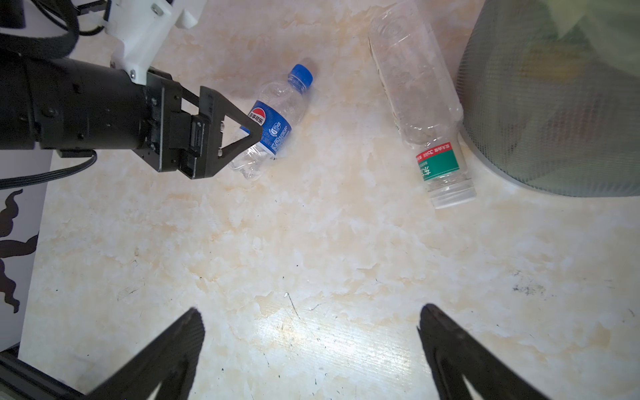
### Is it false or true that the blue cap at (301, 72) lies on the side of the white bottle at (405, 50) opposite the right?
true

### Going to the white bottle at (405, 50) after the blue cap at (301, 72), would the gripper head left or right?
right

